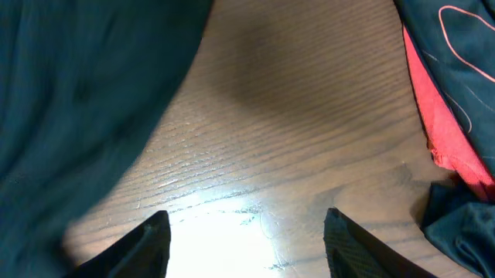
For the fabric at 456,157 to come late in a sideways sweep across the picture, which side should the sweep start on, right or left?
left
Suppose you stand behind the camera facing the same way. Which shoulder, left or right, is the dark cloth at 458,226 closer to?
right
